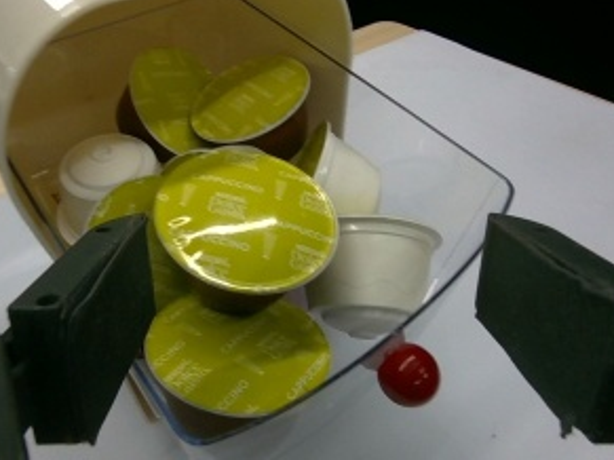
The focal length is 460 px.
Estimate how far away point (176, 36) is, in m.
0.220
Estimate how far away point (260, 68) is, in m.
0.197
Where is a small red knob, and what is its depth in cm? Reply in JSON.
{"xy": [410, 370], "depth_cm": 12.4}
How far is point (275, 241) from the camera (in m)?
0.127
